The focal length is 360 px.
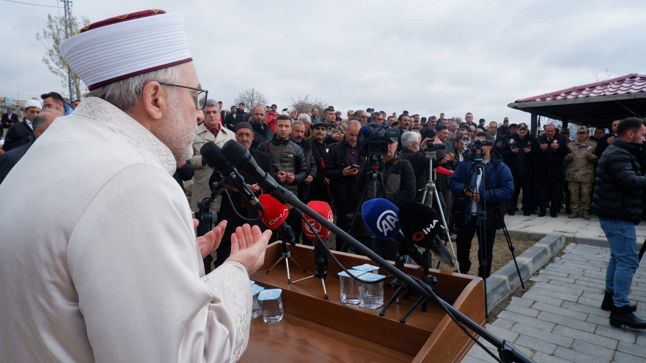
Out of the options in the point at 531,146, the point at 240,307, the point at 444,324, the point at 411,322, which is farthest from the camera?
the point at 531,146

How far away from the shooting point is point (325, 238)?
255 cm

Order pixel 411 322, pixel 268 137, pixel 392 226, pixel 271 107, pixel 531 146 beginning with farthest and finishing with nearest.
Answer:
pixel 271 107, pixel 531 146, pixel 268 137, pixel 392 226, pixel 411 322

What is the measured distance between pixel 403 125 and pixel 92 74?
9737 millimetres

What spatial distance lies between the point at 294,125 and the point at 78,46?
517cm

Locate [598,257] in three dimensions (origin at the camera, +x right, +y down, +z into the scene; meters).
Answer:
(5.02, 1.38, 6.64)

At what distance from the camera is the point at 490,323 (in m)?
4.11

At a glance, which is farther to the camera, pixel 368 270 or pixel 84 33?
pixel 368 270

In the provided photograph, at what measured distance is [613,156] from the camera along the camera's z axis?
4148 millimetres

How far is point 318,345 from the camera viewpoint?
1761mm

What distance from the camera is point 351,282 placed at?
201 cm

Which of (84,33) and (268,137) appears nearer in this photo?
(84,33)

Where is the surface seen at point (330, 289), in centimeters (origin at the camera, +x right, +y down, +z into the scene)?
(4, 65, 217)

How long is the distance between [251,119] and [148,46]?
7102 millimetres

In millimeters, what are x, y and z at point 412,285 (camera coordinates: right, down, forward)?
(329, 380, 1334)

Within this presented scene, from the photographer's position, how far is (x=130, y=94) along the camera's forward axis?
1.17 metres

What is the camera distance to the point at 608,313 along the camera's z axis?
4.33 meters

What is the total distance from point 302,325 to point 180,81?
138cm

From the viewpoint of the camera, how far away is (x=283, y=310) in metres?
2.09

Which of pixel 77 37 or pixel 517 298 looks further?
pixel 517 298

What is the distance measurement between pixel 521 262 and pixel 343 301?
4812 millimetres

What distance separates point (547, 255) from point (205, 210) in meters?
6.43

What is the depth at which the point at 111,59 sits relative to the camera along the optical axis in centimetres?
120
